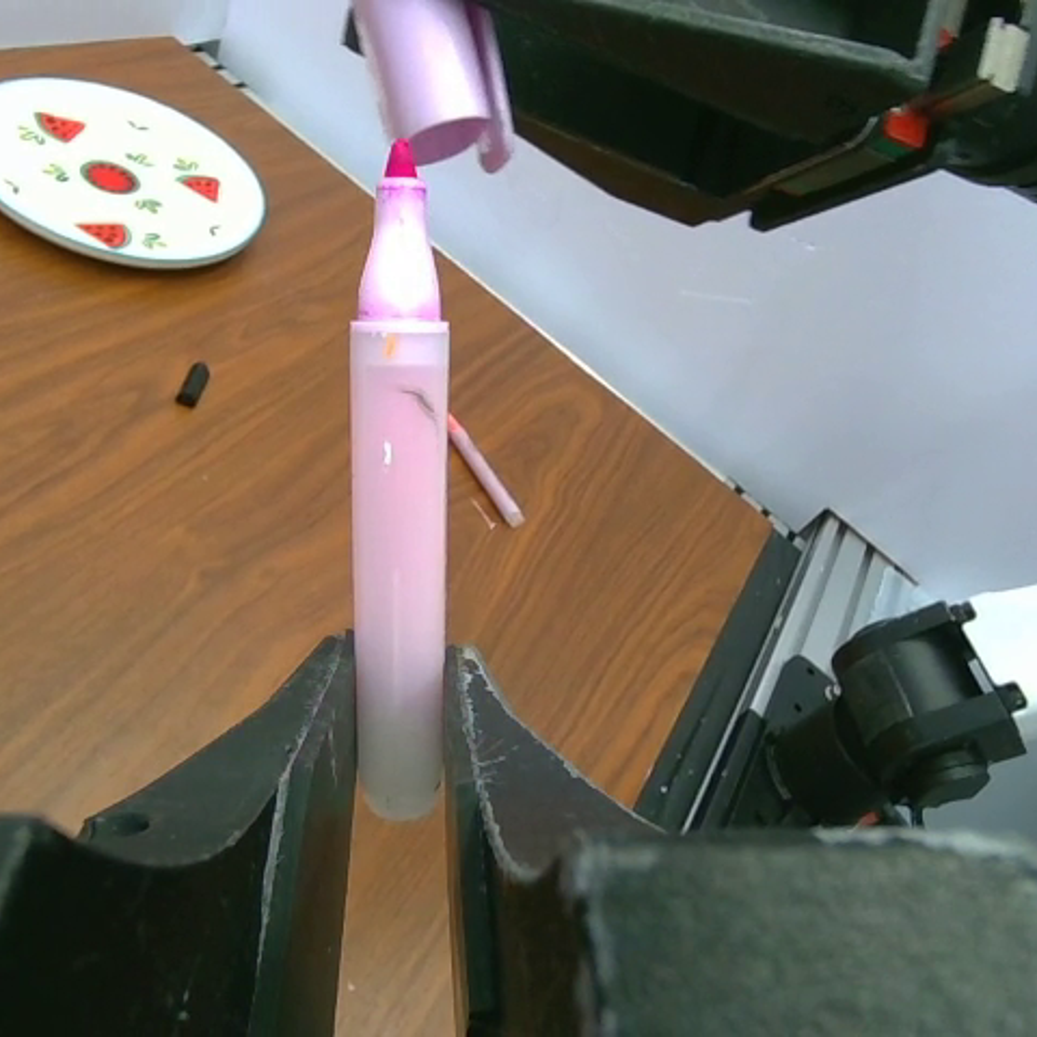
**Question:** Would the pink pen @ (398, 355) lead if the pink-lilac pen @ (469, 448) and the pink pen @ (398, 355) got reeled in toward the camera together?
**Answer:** Yes

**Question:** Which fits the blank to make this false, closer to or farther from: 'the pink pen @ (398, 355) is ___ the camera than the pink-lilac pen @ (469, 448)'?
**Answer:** Farther from

